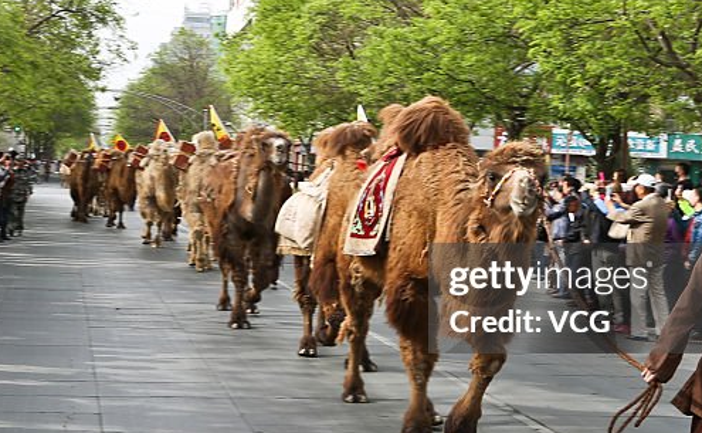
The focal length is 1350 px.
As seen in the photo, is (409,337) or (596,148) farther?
(596,148)

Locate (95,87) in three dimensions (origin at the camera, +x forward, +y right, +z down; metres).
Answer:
(41.12, -7.86, -3.97)

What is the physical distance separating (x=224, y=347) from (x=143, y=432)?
15.0ft

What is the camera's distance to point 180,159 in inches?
909

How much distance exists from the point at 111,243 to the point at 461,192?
2249cm

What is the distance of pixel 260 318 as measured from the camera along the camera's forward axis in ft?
53.7

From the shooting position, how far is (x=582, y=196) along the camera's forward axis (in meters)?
21.0

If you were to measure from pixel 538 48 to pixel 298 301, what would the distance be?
1173 centimetres

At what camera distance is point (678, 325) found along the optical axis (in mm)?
6550

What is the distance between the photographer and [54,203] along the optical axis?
2220 inches

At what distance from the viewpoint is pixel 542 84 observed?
29610mm

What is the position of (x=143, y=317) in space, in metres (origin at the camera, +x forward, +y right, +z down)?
(15.74, -2.42, 1.18)

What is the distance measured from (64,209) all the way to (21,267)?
28603mm

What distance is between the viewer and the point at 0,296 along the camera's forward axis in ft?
57.6

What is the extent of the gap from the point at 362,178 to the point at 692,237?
24.0ft

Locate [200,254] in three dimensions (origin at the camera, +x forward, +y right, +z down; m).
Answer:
(23.57, -2.63, 0.67)

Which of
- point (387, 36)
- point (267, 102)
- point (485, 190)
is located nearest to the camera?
point (485, 190)

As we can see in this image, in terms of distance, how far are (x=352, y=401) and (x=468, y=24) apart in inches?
762

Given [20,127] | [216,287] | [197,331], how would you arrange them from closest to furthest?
[197,331] → [216,287] → [20,127]

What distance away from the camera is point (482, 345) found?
337 inches

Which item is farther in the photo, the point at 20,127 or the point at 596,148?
the point at 20,127

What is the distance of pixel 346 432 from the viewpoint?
931 cm

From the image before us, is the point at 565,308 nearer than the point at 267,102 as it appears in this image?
Yes
